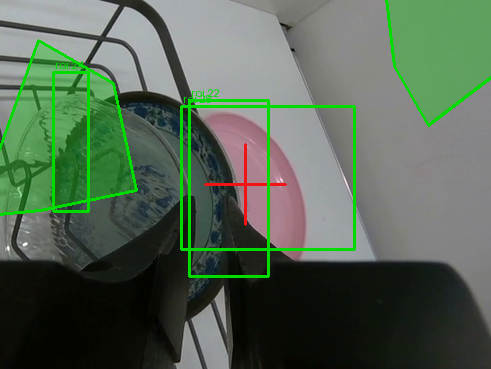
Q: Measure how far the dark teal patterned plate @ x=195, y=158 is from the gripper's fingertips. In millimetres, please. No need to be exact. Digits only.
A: 65
